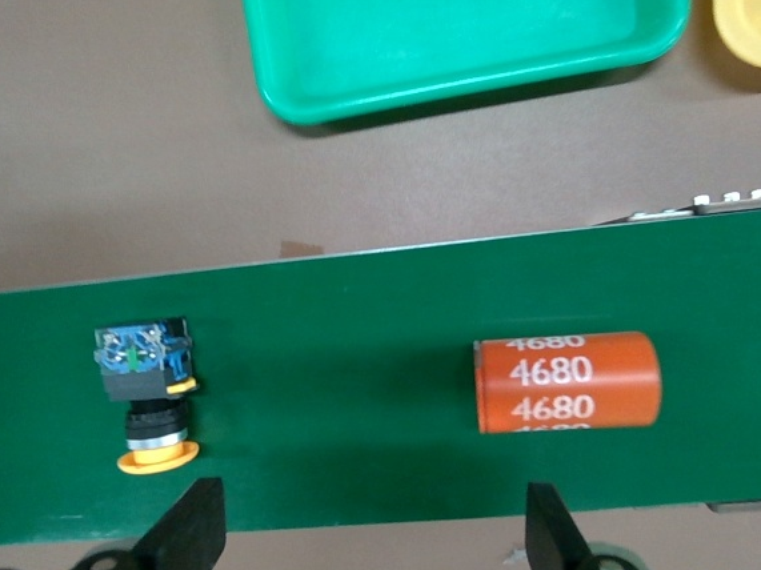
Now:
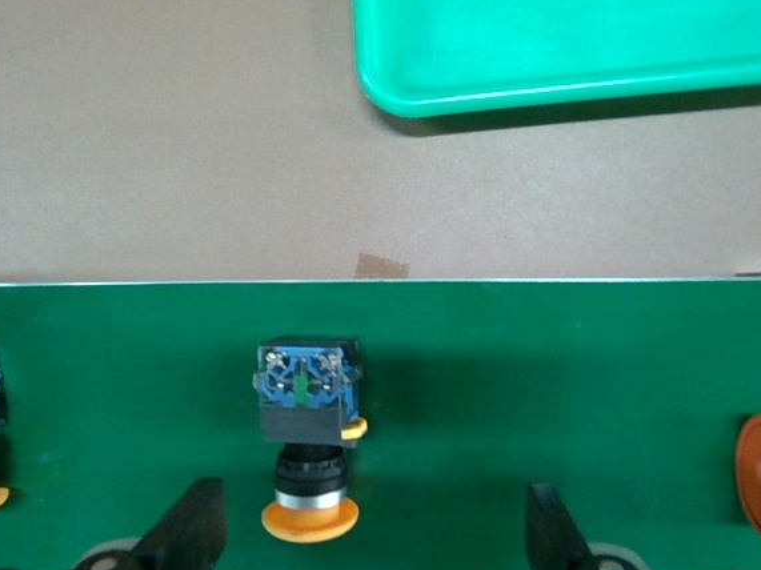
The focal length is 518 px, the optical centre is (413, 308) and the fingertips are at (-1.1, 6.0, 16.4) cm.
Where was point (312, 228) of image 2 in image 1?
[239, 223]
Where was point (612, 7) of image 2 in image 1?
[466, 16]
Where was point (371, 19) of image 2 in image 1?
[264, 43]
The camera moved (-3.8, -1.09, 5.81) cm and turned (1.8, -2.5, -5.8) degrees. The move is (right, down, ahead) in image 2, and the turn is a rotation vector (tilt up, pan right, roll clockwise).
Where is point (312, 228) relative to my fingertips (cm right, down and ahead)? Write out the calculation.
Match in image 1: (239, 223)
Lens distortion: small
Corrected for the turn = (239, 223) rotated by (-1.8, 2.5, 5.8) degrees = (273, 225)
Disparity in x = 273 - 312 = -39 px
Pixels from centre = 273 - 413 = -140 px
Depth = (focal length * move right - pixels from centre * move ahead) / disparity = (518 * (-3.8) - (-140) * 5.81) / (-39) = (-1968.4 - (-813.4)) / (-39) = -1155 / (-39) = 29.6 cm
Right of the camera = (x - centre x) * depth / focal length = (312 - 413) * 29.6 / 518 = -5.8 cm
Down from the camera = (y - centre y) * depth / focal length = (228 - 308) * 29.6 / 518 = -4.6 cm
Offset = (right, down, depth) - fingertips = (-5.8, -4.6, 29.6) - (-1.1, 6.0, 16.4) = (-4.7, -10.6, 13.2) cm
Would closing now pinch that exact spot? no
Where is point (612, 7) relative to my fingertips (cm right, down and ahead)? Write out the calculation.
Match in image 1: (466, 16)
Lens distortion: small
Corrected for the turn = (466, 16) rotated by (-1.8, 2.5, 5.8) degrees = (516, 43)
Disparity in x = 516 - 612 = -96 px
Pixels from centre = 516 - 413 = 103 px
Depth = (focal length * move right - pixels from centre * move ahead) / disparity = (518 * (-3.8) - 103 * 5.81) / (-96) = (-1968.4 - 598.43) / (-96) = -2566.83 / (-96) = 26.7 cm
Right of the camera: about 10.4 cm
Down from the camera: about -15.7 cm
Offset = (right, down, depth) - fingertips = (10.4, -15.7, 26.7) - (-1.1, 6.0, 16.4) = (11.5, -21.7, 10.3) cm
Would closing now pinch that exact spot? no
